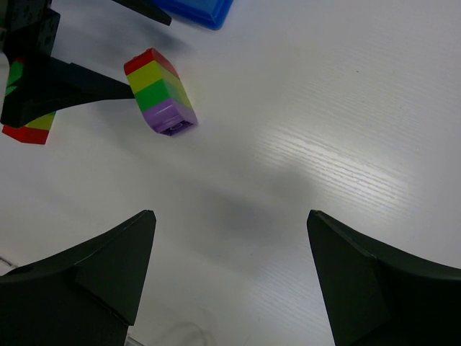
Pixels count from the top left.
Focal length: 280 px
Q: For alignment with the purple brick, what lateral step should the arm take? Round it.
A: Roughly 2 inches left for the purple brick.
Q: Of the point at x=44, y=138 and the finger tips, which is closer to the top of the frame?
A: The point at x=44, y=138 is closer to the top edge than the finger tips.
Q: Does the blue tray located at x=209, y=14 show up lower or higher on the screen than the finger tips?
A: In the photo, the blue tray located at x=209, y=14 appears higher than the finger tips.
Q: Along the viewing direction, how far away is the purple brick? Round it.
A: Approximately 10 inches.
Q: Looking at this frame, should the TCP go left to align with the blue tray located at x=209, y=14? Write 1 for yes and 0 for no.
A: 1
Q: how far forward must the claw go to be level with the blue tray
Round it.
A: Close to 9 inches.
